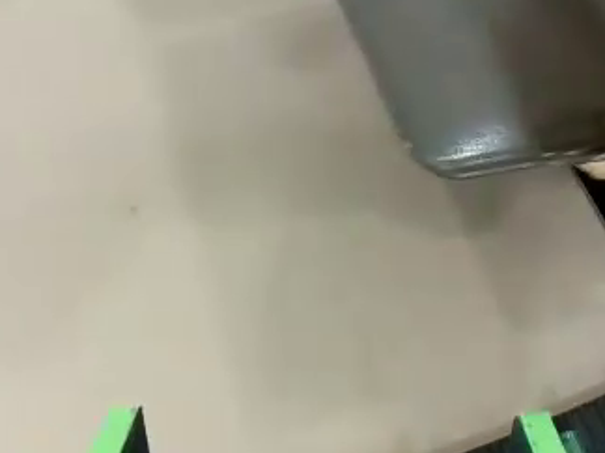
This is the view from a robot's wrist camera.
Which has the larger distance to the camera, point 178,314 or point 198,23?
In this photo, of point 178,314 and point 198,23, the more distant one is point 198,23.
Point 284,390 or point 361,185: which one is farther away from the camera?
Of point 284,390 and point 361,185, the one with the larger depth is point 361,185.
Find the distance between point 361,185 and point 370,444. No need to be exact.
distance from point 361,185 to point 370,444 is roughly 0.23 metres
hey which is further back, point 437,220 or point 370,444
Of the pair point 437,220 and point 370,444, the one farther out is point 437,220.
